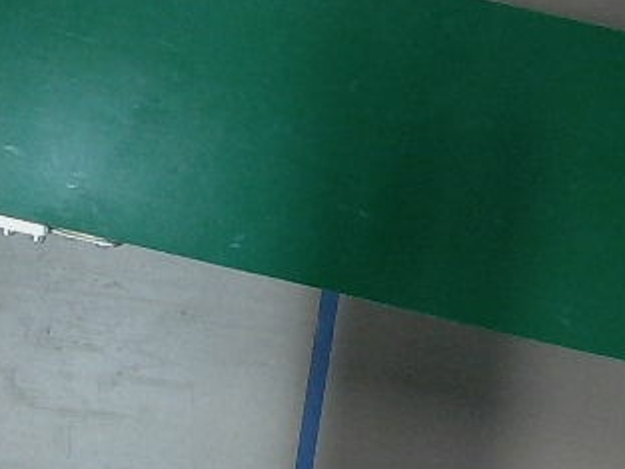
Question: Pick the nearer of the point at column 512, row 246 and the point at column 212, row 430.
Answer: the point at column 512, row 246

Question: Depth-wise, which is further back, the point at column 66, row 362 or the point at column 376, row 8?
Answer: the point at column 66, row 362

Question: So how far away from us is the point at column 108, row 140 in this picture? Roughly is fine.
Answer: 0.43 m

